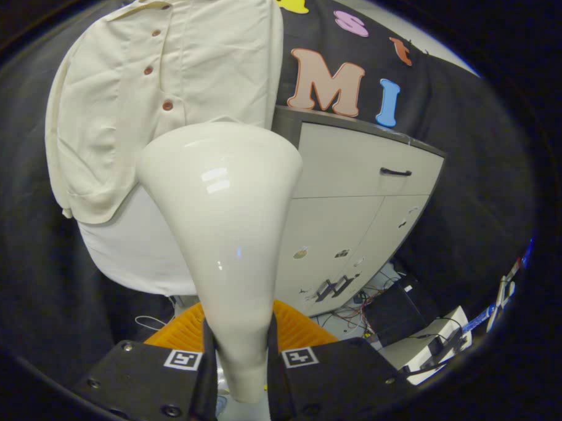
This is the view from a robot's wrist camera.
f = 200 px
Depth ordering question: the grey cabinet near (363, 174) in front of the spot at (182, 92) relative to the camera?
no
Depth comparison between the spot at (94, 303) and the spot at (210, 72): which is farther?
the spot at (94, 303)
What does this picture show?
A gripper holds a glossy white flared object in front of a cream button-up garment, a cabinet and colourful letters on dark fabric.
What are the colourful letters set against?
Dark fabric
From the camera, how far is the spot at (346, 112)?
72.6 centimeters
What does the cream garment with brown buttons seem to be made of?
Woven fabric
